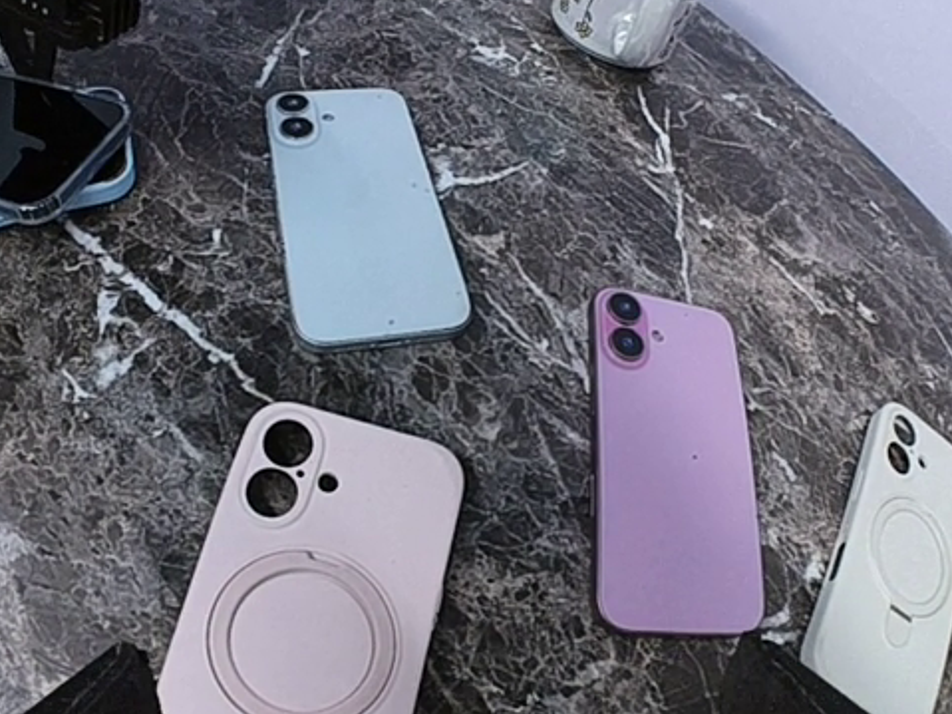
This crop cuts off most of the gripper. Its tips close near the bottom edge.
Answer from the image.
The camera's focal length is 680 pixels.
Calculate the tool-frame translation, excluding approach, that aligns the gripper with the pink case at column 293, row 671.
left: 4.4 centimetres, down: 7.7 centimetres
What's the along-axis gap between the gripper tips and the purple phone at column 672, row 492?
13.3 centimetres
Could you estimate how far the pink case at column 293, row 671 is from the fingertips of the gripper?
10.7 centimetres
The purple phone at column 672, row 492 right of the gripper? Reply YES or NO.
YES
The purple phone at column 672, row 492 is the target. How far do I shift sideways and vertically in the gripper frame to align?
right: 8.6 centimetres, down: 6.6 centimetres
